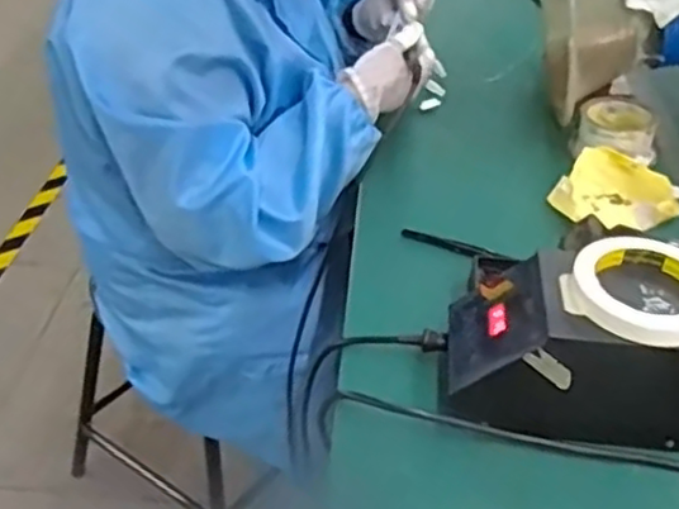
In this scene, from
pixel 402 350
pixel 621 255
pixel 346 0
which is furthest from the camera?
pixel 346 0

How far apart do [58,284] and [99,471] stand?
48.9 centimetres

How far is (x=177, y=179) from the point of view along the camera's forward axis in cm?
81.4

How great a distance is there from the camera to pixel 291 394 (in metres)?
1.006

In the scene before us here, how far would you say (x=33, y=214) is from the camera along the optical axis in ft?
6.937

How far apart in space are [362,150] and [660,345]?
0.431m

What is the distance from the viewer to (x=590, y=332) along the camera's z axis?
54.9 cm

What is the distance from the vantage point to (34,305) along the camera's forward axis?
182.9 cm

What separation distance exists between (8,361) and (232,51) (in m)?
1.114

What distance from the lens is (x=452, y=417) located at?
0.622 m

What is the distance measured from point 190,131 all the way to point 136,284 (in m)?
0.297

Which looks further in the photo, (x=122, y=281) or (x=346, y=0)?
(x=346, y=0)

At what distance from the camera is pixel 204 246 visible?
0.869 metres

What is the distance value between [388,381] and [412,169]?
0.329m

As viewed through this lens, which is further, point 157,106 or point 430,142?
point 430,142

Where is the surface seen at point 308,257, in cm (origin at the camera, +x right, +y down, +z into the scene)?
(-3.7, 0.4, 98.2)

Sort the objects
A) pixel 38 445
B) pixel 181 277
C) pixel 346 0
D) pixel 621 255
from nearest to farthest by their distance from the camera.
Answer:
1. pixel 621 255
2. pixel 181 277
3. pixel 346 0
4. pixel 38 445

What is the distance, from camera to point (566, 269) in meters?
0.594

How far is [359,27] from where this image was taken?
1.113m

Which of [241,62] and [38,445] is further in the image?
[38,445]

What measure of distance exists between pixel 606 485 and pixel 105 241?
657 mm

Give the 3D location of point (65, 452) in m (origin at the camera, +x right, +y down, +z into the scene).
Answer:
(-0.528, 0.382, 1.592)

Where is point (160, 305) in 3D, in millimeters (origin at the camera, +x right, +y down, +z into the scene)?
(-226, 65, 1039)
